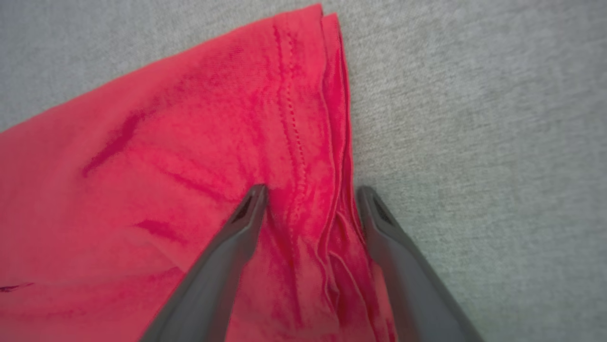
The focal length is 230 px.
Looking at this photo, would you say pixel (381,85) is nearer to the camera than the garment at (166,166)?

Yes.

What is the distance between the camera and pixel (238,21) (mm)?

Pixel (238,21) sits about 95mm away.

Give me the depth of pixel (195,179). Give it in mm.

105mm.

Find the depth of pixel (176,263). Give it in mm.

Estimated at 107mm.

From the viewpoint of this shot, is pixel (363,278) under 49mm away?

No.

